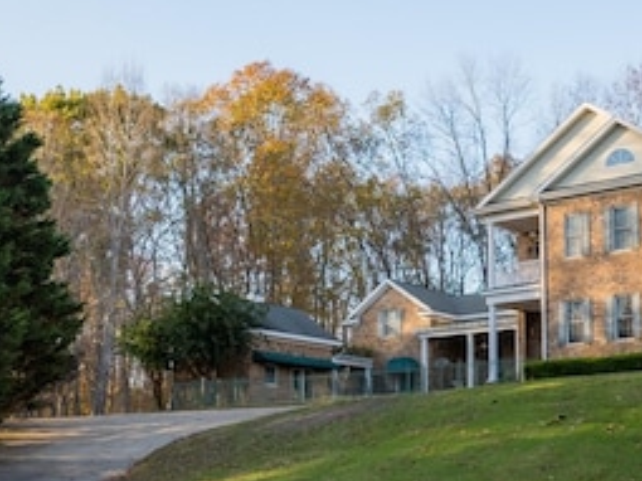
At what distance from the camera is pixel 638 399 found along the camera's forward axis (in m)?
15.6

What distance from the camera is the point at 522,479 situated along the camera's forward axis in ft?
40.2

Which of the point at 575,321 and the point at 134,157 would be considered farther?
the point at 134,157

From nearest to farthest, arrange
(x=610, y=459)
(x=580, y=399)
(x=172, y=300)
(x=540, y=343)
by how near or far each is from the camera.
(x=610, y=459) < (x=580, y=399) < (x=540, y=343) < (x=172, y=300)

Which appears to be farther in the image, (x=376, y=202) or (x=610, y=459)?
(x=376, y=202)

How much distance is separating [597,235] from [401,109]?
28256mm

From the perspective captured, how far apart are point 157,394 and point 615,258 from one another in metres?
19.5

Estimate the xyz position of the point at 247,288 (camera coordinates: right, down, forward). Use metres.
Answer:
(-3.82, 2.60, 55.79)

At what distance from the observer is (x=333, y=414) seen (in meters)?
20.4

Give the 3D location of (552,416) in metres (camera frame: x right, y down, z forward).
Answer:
(3.53, 2.68, 15.22)

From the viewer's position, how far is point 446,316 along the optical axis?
4175 cm

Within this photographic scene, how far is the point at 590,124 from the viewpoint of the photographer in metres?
31.1

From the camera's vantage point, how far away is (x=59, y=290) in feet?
85.1

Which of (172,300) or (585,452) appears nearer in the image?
(585,452)

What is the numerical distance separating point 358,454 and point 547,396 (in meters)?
3.55

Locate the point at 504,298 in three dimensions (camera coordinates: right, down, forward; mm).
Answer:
(5824, 1827, 32030)

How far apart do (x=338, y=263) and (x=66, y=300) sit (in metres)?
31.5

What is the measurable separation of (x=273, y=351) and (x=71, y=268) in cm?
955

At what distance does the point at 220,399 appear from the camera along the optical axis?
120 ft

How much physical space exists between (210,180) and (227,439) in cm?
3387

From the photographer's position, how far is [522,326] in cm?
3367

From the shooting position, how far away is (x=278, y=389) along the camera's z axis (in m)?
37.3

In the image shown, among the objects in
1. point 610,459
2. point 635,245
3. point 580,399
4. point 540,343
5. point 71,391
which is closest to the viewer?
point 610,459
